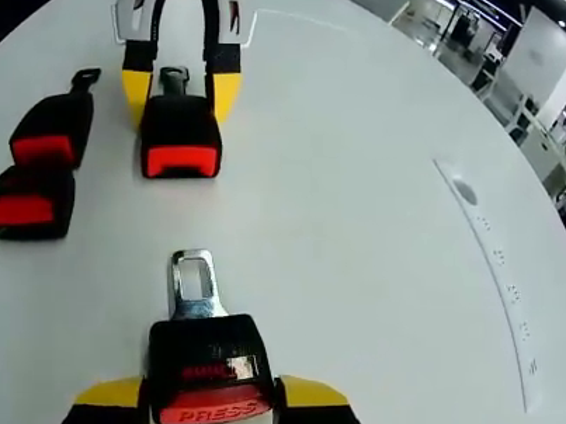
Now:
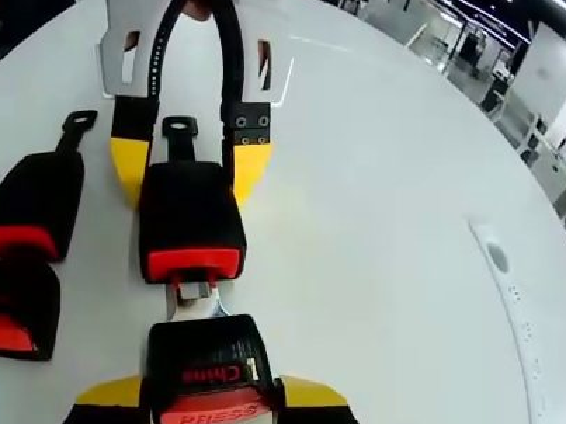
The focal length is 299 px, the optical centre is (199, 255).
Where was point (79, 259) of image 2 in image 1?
[90, 168]
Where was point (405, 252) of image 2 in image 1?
[368, 173]
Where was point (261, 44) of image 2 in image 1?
[232, 3]
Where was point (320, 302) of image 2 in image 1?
[289, 199]
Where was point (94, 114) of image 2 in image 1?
[98, 71]
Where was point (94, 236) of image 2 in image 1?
[102, 152]
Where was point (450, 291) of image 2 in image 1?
[415, 209]
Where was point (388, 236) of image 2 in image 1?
[352, 160]
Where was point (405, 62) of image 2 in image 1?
[387, 35]
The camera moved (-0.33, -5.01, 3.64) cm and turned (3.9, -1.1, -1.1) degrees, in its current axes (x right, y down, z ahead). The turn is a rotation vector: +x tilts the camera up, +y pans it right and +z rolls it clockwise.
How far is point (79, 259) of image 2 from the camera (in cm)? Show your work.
Match in image 1: (90, 168)
Lens distortion: too large to triangulate
Estimated depth ≈ 15.6 cm
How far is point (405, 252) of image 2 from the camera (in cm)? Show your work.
Match in image 1: (368, 173)
Lens distortion: too large to triangulate
Estimated depth ≈ 18.4 cm
